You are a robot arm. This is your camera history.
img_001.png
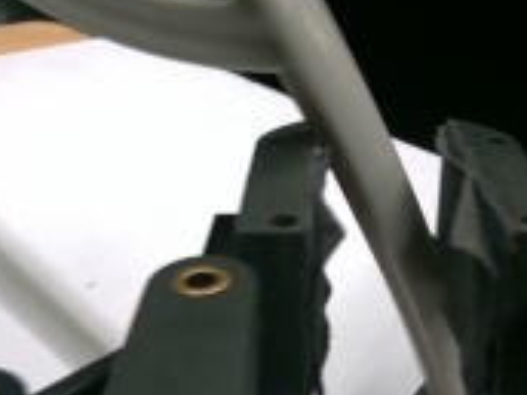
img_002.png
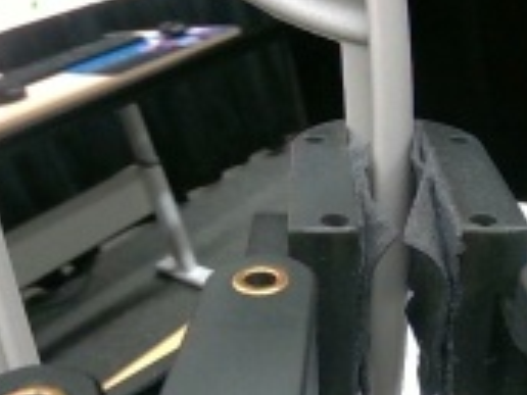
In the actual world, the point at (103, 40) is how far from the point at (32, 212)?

Roughly 57.2 cm.

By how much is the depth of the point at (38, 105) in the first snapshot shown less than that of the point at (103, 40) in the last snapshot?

138.7 cm.

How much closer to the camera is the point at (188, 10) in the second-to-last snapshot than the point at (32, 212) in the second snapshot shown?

194.5 cm.

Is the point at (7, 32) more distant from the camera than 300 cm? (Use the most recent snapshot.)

No.

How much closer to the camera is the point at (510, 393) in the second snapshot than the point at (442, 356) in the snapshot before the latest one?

2.8 cm.

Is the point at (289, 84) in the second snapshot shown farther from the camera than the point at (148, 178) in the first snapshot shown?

Yes.

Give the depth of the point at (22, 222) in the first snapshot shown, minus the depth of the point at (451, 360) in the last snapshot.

23.9 cm.

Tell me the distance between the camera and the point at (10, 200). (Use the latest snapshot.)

Roughly 200.6 cm.

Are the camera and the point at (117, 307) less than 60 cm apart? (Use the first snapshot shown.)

Yes.

